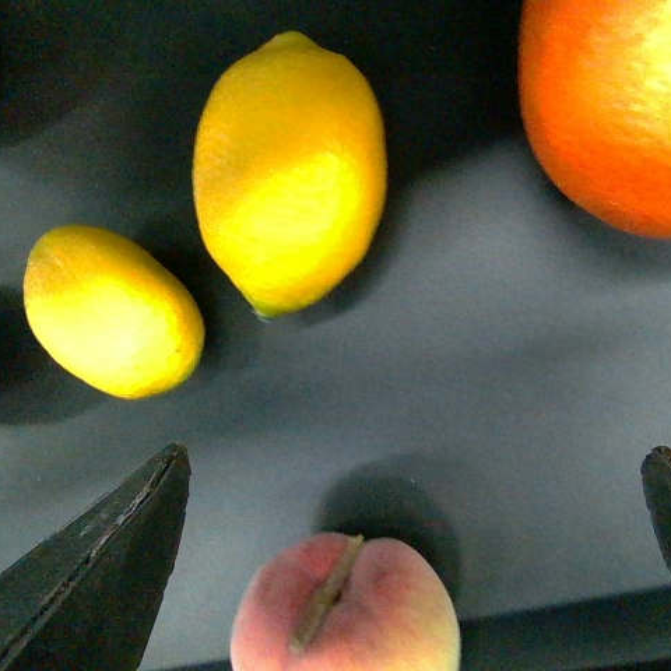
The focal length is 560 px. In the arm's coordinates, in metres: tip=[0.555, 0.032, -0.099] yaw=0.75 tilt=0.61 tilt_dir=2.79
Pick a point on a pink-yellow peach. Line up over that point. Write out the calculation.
Pink-yellow peach: pixel (345, 608)
Where the gripper would land: (476, 409)
Error right in the picture ≈ -0.037 m
Error up in the picture ≈ -0.063 m
Picture right, in the arm's axes = (cos(yaw), sin(yaw)) = (cos(0.75), sin(0.75)) = (0.732, 0.682)
Picture up, in the arm's axes = (-sin(yaw), cos(yaw)) = (-0.682, 0.732)
Move = error right × picture right + error up × picture up = -0.037 × (0.732, 0.682) + (-0.063) × (-0.682, 0.732) = (0.016, -0.071) m
Target = tip + move = (0.555, 0.032) + (0.016, -0.071) = (0.571, -0.039) m
Length of the move = √(0.016² + (-0.071)²) = 0.073 m
Lined up to begin with (within 0.02 m)? 0.073 ≥ 0.02, so no
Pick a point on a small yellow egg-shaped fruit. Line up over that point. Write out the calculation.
Small yellow egg-shaped fruit: pixel (112, 312)
Where the gripper would land: (476, 409)
Error right in the picture ≈ -0.126 m
Error up in the picture ≈ 0.034 m
Picture right, in the arm's axes = (cos(yaw), sin(yaw)) = (cos(0.75), sin(0.75)) = (0.732, 0.682)
Picture up, in the arm's axes = (-sin(yaw), cos(yaw)) = (-0.682, 0.732)
Move = error right × picture right + error up × picture up = -0.126 × (0.732, 0.682) + 0.034 × (-0.682, 0.732) = (-0.115, -0.061) m
Target = tip + move = (0.555, 0.032) + (-0.115, -0.061) = (0.440, -0.029) m
Length of the move = √((-0.115)² + (-0.061)²) = 0.130 m
Lined up to begin with (within 0.02 m)? 0.130 ≥ 0.02, so no
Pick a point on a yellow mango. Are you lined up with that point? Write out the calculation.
Yellow mango: pixel (290, 168)
Where the gripper would land: (476, 409)
Error right in the picture ≈ -0.049 m
Error up in the picture ≈ 0.074 m
Picture right, in the arm's axes = (cos(yaw), sin(yaw)) = (cos(0.75), sin(0.75)) = (0.732, 0.682)
Picture up, in the arm's axes = (-sin(yaw), cos(yaw)) = (-0.682, 0.732)
Move = error right × picture right + error up × picture up = -0.049 × (0.732, 0.682) + 0.074 × (-0.682, 0.732) = (-0.086, 0.021) m
Target = tip + move = (0.555, 0.032) + (-0.086, 0.021) = (0.469, 0.053) m
Length of the move = √((-0.086)² + 0.021²) = 0.089 m
Lined up (within 0.02 m)? 0.089 ≥ 0.02, so no
